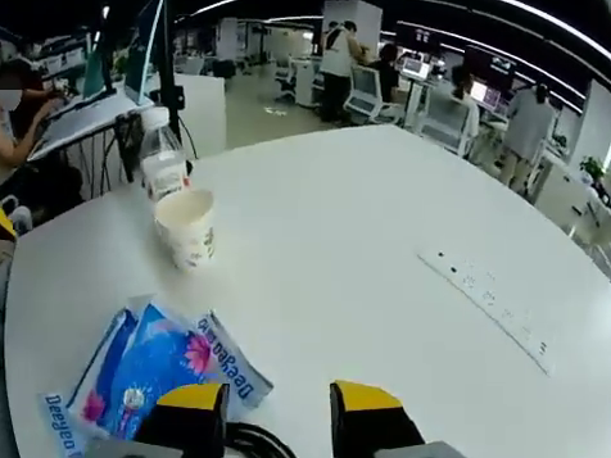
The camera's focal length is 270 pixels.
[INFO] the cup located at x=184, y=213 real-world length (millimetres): 97
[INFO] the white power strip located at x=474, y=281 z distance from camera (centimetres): 32
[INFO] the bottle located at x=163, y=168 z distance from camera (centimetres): 28
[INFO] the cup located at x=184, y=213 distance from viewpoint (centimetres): 28
